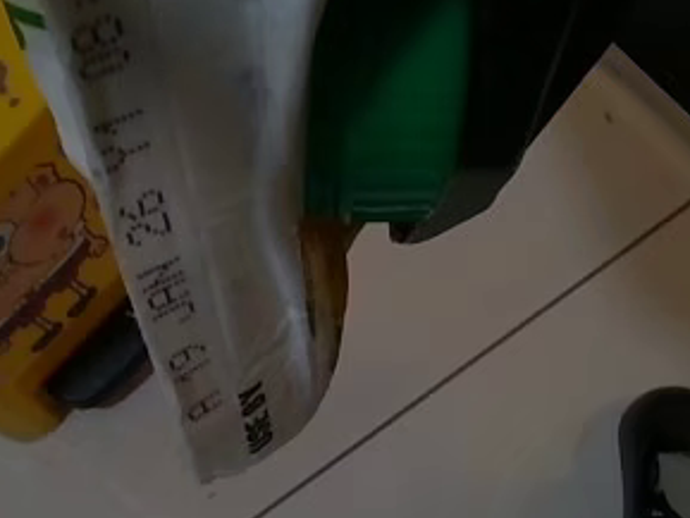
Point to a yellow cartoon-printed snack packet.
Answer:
(192, 94)

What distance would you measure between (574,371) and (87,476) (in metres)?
0.339

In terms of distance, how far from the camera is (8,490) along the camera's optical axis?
641mm

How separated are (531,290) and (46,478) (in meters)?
0.358

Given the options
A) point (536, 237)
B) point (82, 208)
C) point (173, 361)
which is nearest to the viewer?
point (173, 361)

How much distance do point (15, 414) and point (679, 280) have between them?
0.449 metres

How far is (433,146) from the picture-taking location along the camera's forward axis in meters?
0.078

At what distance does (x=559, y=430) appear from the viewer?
25.62 inches

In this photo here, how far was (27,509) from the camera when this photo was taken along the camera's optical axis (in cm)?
64.0

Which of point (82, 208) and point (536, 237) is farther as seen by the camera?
point (536, 237)

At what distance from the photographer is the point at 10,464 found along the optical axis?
0.645m

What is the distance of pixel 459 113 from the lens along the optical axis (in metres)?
0.078

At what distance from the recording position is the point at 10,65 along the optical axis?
1.424 ft

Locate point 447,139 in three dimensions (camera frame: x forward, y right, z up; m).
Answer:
(0.078, 0.008, 0.009)

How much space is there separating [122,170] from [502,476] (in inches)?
23.80

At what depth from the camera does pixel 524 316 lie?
67.0 cm

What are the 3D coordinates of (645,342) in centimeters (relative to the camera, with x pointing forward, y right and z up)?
(66.7, 19.8, -5.7)
